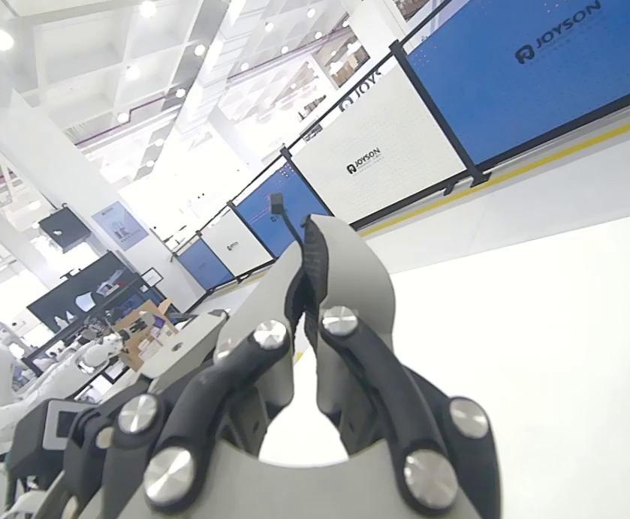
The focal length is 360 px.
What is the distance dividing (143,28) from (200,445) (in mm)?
5827

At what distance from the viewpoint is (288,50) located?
613.3cm

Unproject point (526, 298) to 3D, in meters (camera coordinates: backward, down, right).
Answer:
(-0.400, 0.046, 0.250)

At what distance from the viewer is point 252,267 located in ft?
14.283

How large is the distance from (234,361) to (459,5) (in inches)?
92.79

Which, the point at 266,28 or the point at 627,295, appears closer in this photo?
the point at 627,295

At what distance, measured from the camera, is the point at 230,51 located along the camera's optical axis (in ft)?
18.323

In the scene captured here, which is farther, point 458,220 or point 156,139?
point 156,139

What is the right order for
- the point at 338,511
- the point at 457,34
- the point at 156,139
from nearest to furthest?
the point at 338,511 → the point at 457,34 → the point at 156,139

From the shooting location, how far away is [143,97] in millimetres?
5287

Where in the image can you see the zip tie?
(278,202)

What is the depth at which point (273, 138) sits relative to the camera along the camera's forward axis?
20.337 ft

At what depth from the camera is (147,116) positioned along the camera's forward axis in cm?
574.7

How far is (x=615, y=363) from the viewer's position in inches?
11.08

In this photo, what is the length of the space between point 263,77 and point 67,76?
10.183ft

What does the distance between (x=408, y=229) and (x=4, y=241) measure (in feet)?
18.154

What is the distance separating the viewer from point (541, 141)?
201.9cm

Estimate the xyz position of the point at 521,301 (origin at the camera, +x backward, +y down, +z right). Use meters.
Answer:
(-0.403, 0.049, 0.247)
